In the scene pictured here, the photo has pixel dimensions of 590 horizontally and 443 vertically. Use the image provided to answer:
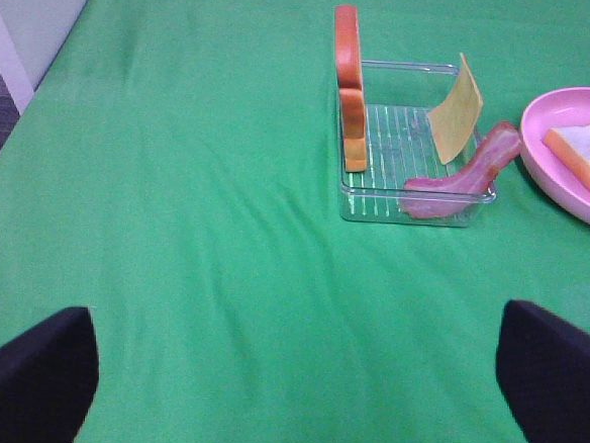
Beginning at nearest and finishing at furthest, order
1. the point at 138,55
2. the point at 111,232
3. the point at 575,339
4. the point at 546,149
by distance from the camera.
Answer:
the point at 575,339
the point at 111,232
the point at 546,149
the point at 138,55

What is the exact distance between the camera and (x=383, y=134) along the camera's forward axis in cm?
54.1

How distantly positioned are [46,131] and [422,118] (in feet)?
1.322

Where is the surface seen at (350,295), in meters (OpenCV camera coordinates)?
(0.046, 0.061, 0.414)

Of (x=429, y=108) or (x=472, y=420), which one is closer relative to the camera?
(x=472, y=420)

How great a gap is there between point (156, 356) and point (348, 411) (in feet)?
0.476

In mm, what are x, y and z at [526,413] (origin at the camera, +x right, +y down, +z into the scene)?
(50, 42, 110)

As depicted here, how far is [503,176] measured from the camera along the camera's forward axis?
509 millimetres

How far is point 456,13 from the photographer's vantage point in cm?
70.9

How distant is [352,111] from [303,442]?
0.268 meters

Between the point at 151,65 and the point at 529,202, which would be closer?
the point at 529,202

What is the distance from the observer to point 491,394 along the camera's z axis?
1.212 feet

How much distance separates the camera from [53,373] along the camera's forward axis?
101 millimetres

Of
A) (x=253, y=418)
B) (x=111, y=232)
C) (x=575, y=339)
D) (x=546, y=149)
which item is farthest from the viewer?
(x=546, y=149)

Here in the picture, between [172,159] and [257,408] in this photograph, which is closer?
[257,408]

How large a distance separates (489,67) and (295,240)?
1.223 ft

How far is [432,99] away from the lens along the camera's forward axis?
1.867 feet

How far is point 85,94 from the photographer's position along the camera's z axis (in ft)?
1.832

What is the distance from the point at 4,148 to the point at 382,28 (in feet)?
1.583

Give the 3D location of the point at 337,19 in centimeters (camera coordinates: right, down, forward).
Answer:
(3.8, -18.0, 44.3)

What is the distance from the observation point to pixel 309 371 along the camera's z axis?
14.67 inches

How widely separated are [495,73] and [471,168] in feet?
0.752

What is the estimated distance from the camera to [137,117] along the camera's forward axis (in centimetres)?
53.9
